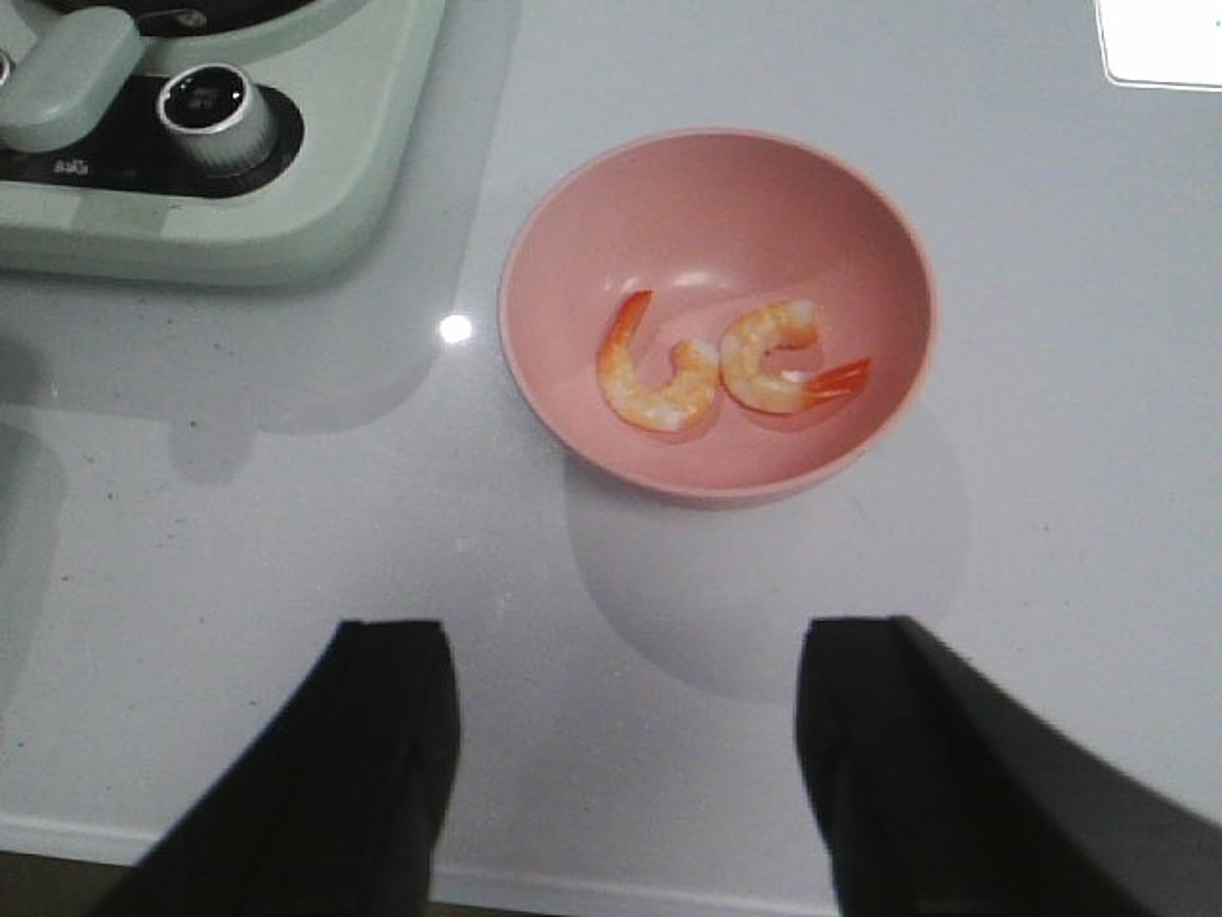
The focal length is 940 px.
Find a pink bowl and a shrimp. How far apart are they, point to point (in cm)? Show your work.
Pink bowl: at (722, 220), depth ≈ 34.0 cm
Shrimp: at (676, 405), depth ≈ 33.0 cm
Gap in the image plane ≈ 6.9 cm
Depth gap = 34.0 − 33.0 = 1.0 cm
Distance = √(gap in the image plane² + depth gap²) = √(6.9² + 1.0²) = 7.0 cm
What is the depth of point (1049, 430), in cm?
33.5
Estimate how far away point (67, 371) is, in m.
0.359
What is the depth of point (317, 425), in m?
0.346
